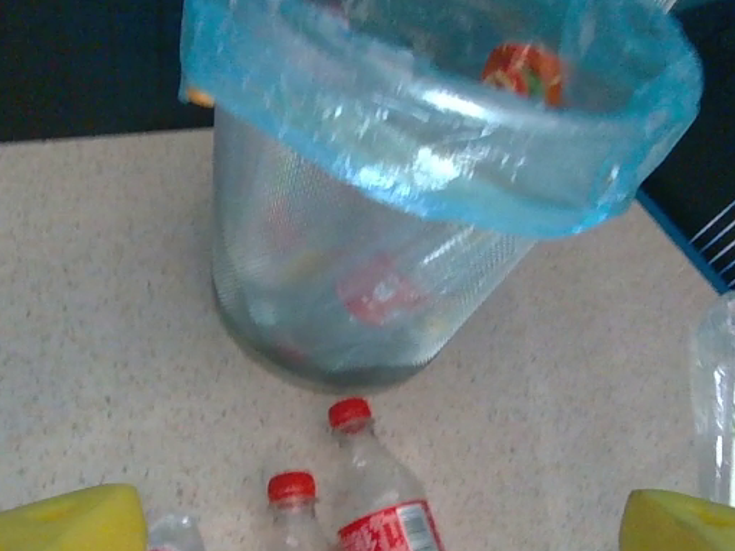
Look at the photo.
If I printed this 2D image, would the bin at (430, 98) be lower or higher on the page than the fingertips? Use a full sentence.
The bin at (430, 98) is higher in the 2D image.
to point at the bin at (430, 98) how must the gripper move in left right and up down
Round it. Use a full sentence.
The sideways and vertical offset from the gripper's axis to the bin at (430, 98) is 2cm to the right and 5cm up.
